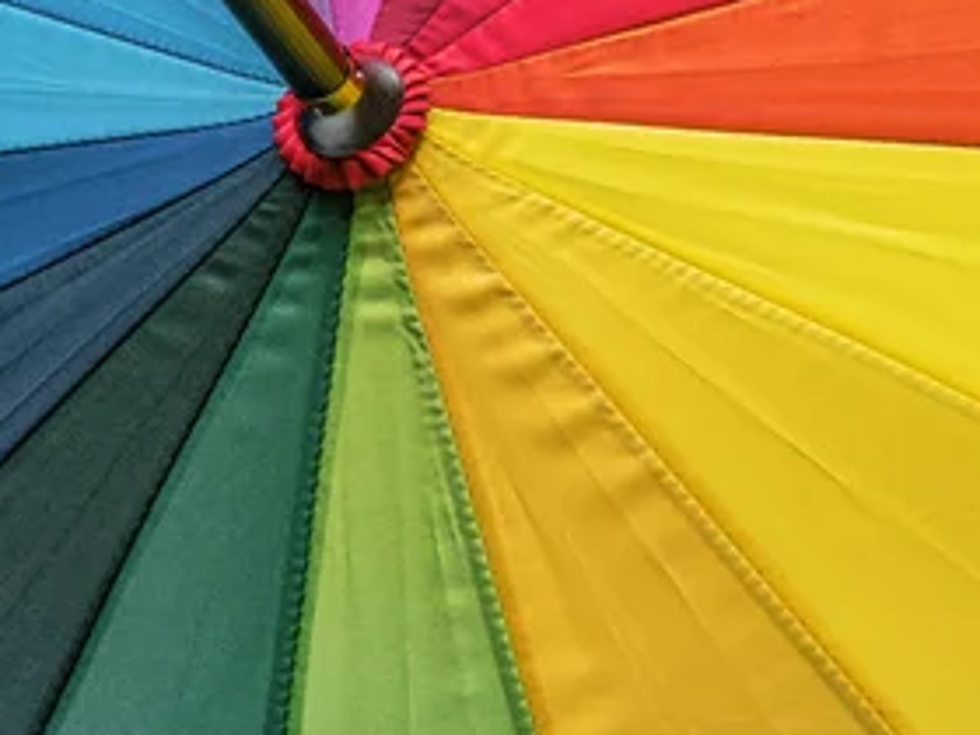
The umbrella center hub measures 3 cm across.
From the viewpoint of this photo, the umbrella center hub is 56 cm away.
